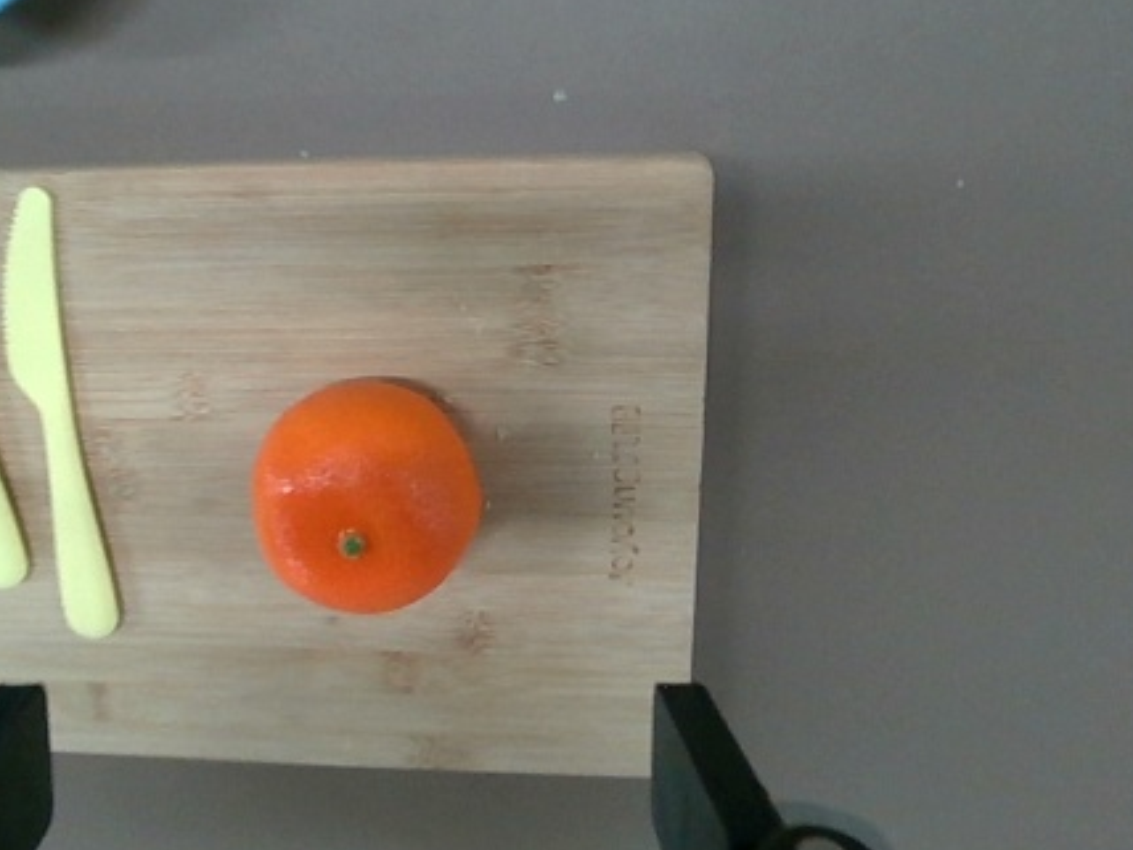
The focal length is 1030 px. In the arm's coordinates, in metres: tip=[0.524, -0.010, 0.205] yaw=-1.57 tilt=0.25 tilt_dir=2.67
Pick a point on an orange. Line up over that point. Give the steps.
Orange: at (366, 485)
Where the gripper would land: (455, 320)
Error right in the image ~ -0.023 m
Error up in the image ~ -0.036 m
Image right, in the arm's axes = (cos(yaw), sin(yaw)) = (cos(-1.57), sin(-1.57)) = (0.001, -1.000)
Image up, in the arm's axes = (-sin(yaw), cos(yaw)) = (1.000, 0.001)
Move = error right * image right + error up * image up = -0.023 * (0.001, -1.000) + (-0.036) * (1.000, 0.001) = (-0.036, 0.023) m
Goal = tip + move = (0.524, -0.010) + (-0.036, 0.023) = (0.488, 0.013) m
Distance to move = sqrt((-0.036)**2 + 0.023**2) = 0.043 m
Lined up before the move (within 0.02 m)? 0.043 >= 0.02, so no
